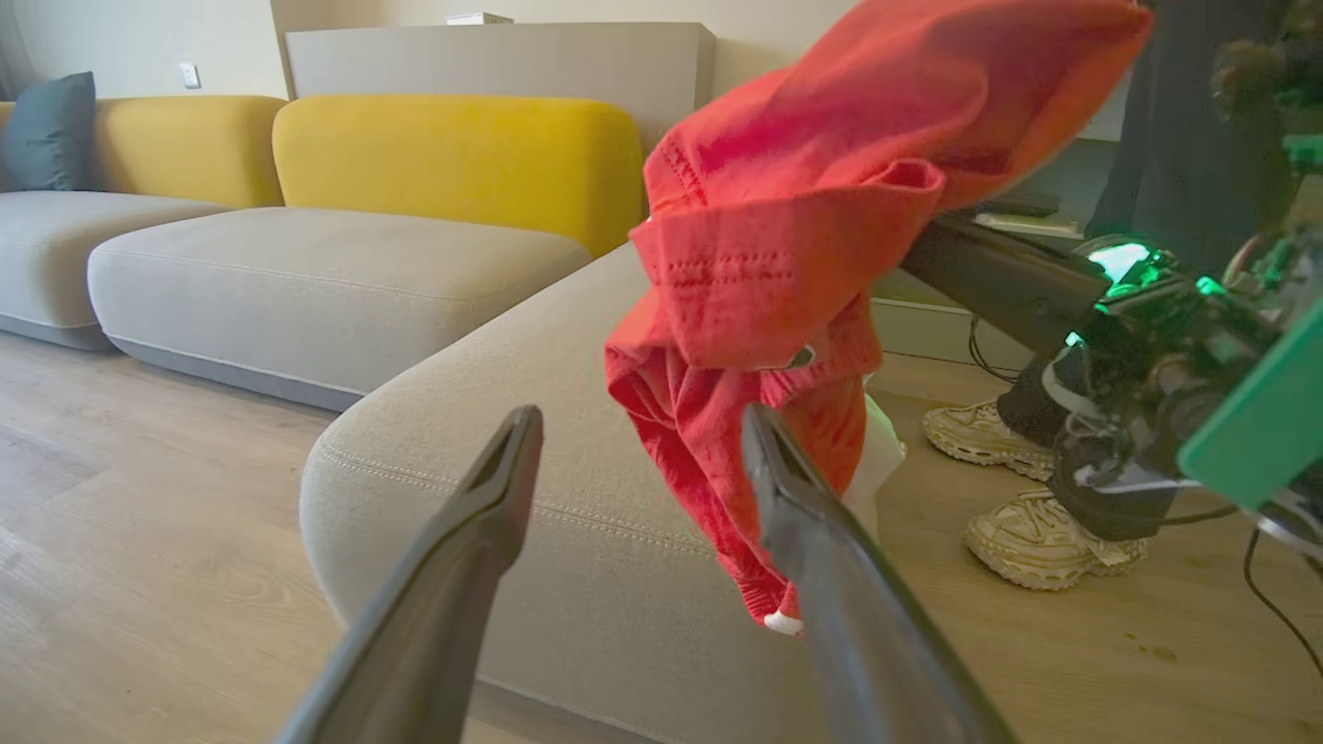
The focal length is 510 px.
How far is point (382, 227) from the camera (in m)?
1.191
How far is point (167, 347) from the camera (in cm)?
111.8
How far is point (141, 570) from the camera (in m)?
0.723
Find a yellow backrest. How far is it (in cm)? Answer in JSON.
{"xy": [525, 163], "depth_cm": 129.3}
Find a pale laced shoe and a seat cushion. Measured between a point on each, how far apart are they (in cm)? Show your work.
Pale laced shoe: at (966, 432), depth ≈ 107.9 cm
Seat cushion: at (286, 301), depth ≈ 95.9 cm
Difference across the image ≈ 140.7 cm
Depth difference = 107.9 - 95.9 = 12.0 cm
Total distance = sqrt(difference across the image^2 + depth difference^2) = sqrt(140.7^2 + 12.0^2) = 141.2 cm
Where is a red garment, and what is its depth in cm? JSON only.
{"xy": [769, 270], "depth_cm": 12.2}
